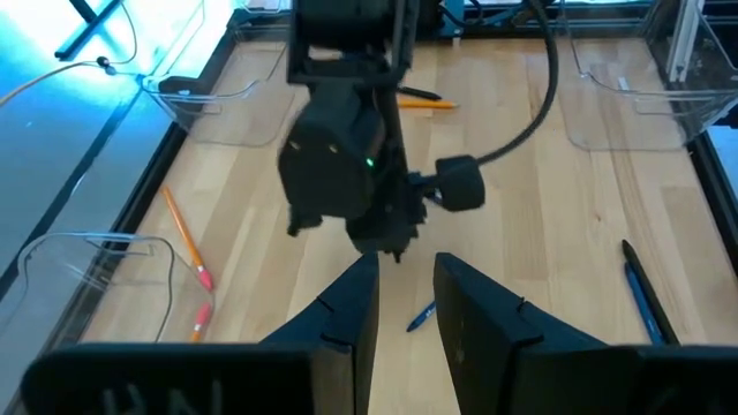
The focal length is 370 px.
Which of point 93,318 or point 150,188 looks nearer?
point 93,318

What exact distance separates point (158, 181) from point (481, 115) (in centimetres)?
48.7

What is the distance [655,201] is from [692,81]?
231 millimetres

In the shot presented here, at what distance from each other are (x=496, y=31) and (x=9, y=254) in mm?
2020

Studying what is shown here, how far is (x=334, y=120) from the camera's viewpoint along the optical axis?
223mm

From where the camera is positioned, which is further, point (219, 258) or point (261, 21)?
point (261, 21)

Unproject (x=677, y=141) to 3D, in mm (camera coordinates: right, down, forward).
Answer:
(403, -92, 487)

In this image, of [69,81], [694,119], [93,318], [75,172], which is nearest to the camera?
[93,318]

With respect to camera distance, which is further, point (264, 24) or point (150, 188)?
point (264, 24)

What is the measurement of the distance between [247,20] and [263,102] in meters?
0.224

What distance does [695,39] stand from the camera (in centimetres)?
52.9

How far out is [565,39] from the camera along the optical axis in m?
0.623

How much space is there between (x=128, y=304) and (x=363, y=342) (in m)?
0.484

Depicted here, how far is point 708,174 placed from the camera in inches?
17.94

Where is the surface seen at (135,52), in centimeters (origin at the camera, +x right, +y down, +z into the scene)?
(-146.8, -98.4, 228.8)

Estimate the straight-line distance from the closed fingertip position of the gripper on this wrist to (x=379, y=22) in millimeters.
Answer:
198

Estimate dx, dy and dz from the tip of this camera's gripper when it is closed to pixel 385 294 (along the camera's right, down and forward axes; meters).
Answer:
(0.005, 0.075, 0.311)

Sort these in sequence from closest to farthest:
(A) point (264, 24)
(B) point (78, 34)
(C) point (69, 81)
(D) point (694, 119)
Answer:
(D) point (694, 119)
(A) point (264, 24)
(C) point (69, 81)
(B) point (78, 34)

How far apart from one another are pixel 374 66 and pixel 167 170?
438 mm

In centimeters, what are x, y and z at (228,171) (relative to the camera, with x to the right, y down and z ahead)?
(-21.1, -5.9, 54.6)

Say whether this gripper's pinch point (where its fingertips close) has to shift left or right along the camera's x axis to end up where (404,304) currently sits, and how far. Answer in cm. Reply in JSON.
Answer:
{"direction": "right", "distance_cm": 2.5}

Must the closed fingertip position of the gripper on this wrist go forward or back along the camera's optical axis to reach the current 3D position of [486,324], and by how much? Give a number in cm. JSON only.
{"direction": "back", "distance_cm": 4.0}

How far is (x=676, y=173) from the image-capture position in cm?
46.5

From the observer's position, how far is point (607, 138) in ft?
1.649

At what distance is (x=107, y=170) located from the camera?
57.5 cm

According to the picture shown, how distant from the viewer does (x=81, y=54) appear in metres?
2.345

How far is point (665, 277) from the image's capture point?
0.398 m
